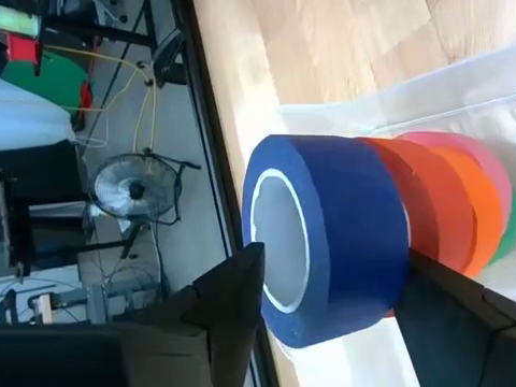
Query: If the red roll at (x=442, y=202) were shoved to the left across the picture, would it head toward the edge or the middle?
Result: The middle.
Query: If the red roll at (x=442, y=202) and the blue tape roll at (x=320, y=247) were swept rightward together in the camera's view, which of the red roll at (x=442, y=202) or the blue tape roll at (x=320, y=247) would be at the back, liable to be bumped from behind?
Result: The blue tape roll.
